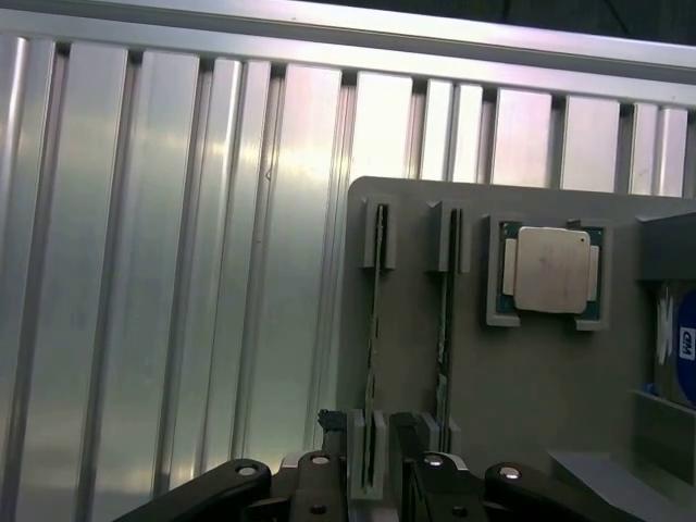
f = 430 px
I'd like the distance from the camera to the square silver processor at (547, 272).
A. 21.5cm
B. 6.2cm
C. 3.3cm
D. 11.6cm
A
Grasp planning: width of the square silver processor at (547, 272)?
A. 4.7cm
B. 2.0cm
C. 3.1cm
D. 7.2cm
A
